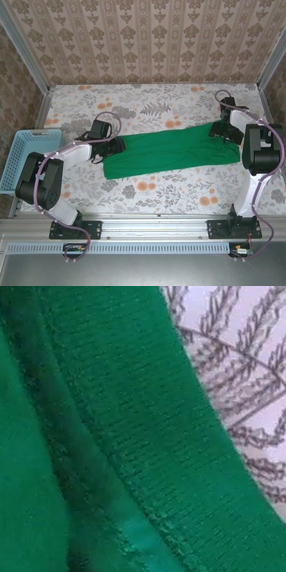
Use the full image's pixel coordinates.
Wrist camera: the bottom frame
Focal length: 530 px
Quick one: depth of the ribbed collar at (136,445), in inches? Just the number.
3.3
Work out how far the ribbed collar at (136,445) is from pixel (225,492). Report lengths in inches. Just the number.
0.7
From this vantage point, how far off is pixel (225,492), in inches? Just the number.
3.5
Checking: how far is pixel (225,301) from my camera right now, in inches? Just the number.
3.4
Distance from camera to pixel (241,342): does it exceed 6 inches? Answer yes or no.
No
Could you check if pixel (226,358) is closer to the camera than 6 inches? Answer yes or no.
Yes
